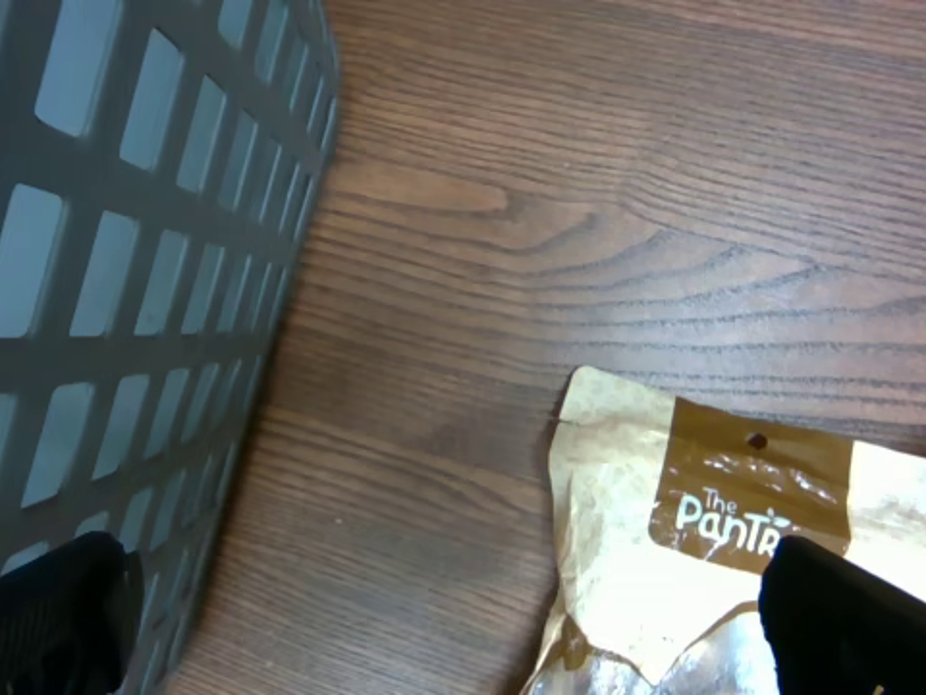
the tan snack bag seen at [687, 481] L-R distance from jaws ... Right by 4 inches
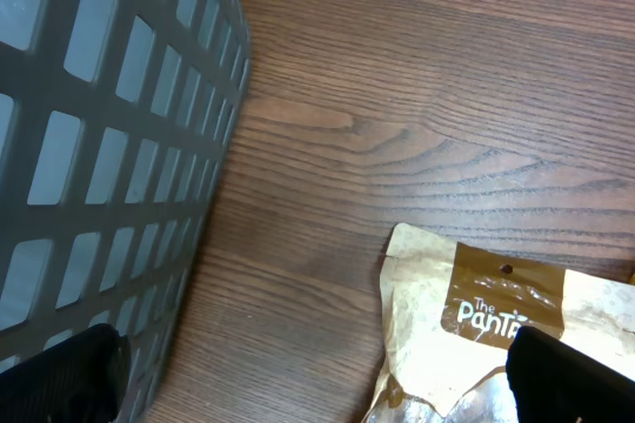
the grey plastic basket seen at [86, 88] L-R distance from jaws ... Left by 3 inches
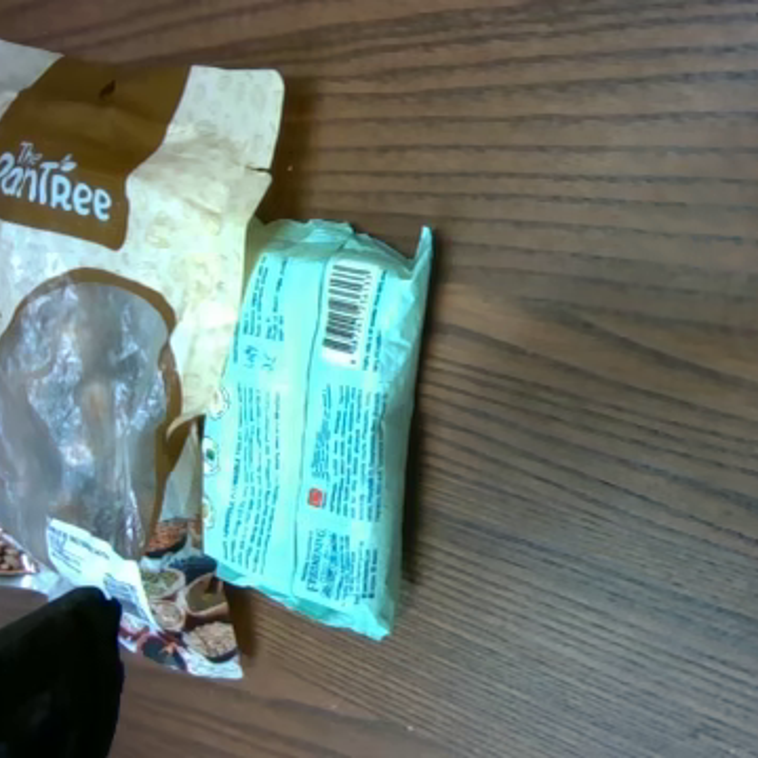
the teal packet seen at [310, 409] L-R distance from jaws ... Left by 2 inches
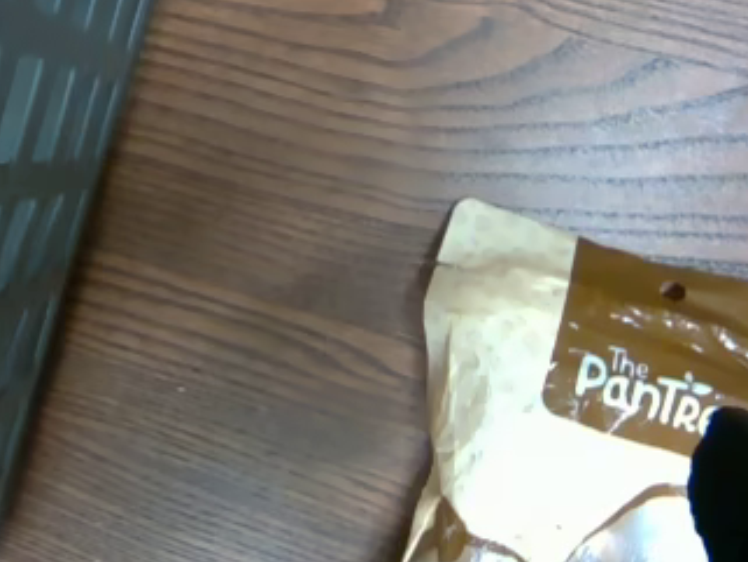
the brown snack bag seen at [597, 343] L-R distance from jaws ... Right by 4 inches
